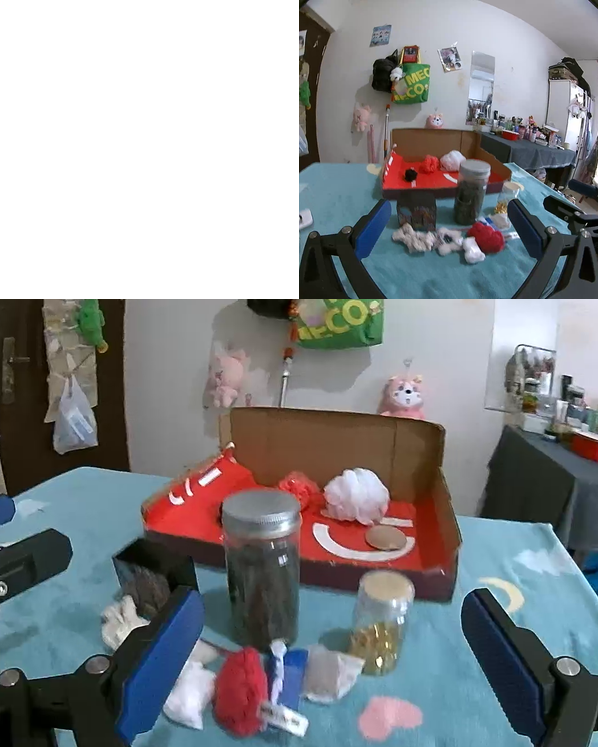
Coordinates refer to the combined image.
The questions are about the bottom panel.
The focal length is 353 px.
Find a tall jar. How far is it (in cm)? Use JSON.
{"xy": [264, 570], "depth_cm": 24.0}
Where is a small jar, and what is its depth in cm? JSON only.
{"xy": [382, 622], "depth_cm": 23.8}
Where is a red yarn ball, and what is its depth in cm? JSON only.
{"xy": [242, 690], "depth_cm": 19.6}
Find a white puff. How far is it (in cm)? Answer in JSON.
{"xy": [356, 488], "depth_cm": 47.9}
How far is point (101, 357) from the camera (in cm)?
136.4
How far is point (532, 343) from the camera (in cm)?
115.9
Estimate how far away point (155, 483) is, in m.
0.611
